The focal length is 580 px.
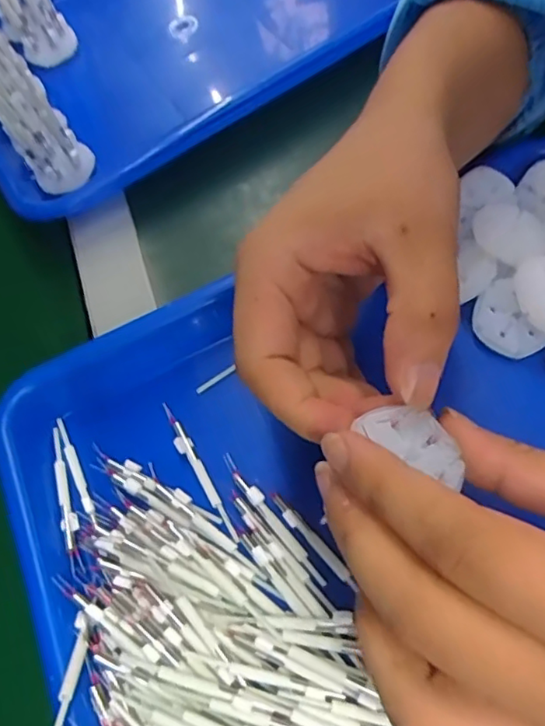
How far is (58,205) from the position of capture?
34.4 cm

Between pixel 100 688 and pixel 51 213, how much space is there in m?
0.253

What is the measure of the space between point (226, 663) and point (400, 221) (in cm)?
18.2

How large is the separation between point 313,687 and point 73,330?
150.6 centimetres

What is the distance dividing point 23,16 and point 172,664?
0.434 meters

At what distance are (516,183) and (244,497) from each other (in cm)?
21.3

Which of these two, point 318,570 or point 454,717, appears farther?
point 318,570

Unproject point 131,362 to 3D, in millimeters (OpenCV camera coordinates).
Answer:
(-73, 1, 300)

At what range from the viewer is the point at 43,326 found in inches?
61.96

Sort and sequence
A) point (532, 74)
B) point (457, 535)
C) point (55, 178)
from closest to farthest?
point (457, 535)
point (532, 74)
point (55, 178)

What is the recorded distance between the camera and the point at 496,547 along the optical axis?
140 mm

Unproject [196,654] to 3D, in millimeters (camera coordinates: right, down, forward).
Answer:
(-31, 118, 230)

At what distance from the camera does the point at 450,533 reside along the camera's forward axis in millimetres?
143

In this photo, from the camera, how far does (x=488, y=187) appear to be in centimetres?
30.0

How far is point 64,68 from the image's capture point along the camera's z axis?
42.8 cm

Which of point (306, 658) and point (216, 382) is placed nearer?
point (306, 658)

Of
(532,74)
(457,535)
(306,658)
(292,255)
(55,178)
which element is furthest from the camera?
(55,178)

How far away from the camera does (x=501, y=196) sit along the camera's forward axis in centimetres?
30.1

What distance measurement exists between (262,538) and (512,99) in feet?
0.789

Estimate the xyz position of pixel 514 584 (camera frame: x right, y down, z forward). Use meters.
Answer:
(0.058, 0.054, 0.138)

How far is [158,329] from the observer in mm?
297

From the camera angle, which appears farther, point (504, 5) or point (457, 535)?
point (504, 5)

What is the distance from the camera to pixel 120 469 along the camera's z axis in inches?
11.14
